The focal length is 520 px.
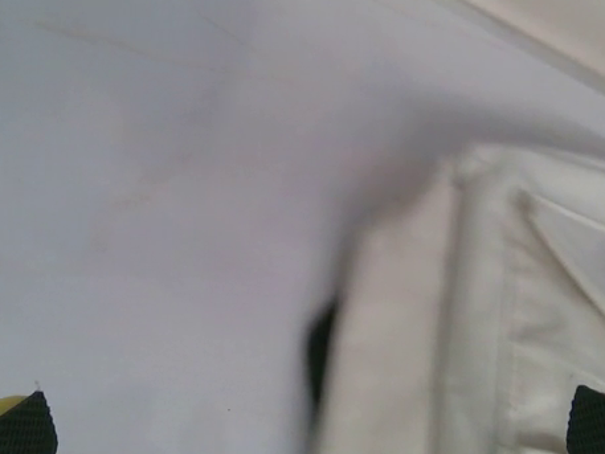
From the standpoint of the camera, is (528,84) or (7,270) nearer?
(7,270)

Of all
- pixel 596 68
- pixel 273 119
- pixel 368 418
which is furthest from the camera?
pixel 596 68

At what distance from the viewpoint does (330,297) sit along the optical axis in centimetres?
32.3

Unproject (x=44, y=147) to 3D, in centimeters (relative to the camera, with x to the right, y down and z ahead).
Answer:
(-14.9, -4.6, 29.7)

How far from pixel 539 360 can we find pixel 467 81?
0.783ft

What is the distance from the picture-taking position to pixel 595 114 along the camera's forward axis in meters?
0.453

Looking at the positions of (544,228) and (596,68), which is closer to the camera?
(544,228)

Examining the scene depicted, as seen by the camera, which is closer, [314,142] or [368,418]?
[368,418]

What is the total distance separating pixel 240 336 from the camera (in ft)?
0.979

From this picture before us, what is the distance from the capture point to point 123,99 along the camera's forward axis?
1.055 ft

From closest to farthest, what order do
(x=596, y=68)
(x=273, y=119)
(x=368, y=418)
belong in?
(x=368, y=418)
(x=273, y=119)
(x=596, y=68)

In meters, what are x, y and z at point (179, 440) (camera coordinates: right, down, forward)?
(-0.065, 0.112, 0.272)

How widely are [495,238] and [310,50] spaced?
0.620 ft

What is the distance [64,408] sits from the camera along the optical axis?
0.260 meters

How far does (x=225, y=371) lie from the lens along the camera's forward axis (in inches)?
11.41

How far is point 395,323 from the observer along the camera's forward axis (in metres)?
0.278

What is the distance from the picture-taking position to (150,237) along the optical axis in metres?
0.300

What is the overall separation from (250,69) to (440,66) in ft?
0.514

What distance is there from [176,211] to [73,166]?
0.210 ft

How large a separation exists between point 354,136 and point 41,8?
0.715 ft

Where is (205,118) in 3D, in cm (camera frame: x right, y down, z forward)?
(-6.2, -7.0, 33.5)

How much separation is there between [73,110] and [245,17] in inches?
5.47

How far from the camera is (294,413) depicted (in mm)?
294
